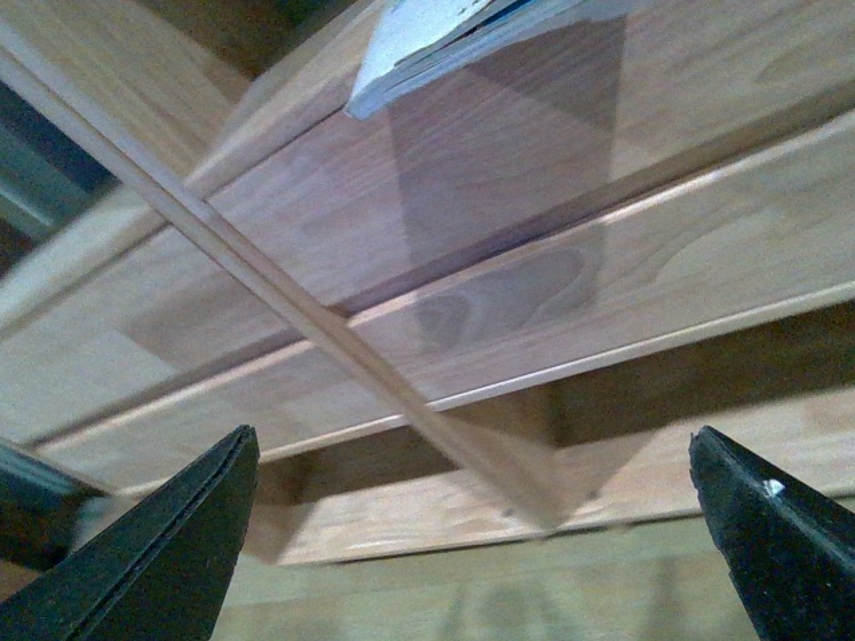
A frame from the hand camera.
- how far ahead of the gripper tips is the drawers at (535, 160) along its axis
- 265 mm
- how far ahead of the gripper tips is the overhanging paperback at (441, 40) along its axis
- 144 mm
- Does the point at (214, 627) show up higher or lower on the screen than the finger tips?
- Lower
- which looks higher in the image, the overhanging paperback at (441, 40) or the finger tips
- The overhanging paperback at (441, 40)
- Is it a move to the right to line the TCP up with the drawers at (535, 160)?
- Yes
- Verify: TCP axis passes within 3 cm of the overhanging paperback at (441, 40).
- No
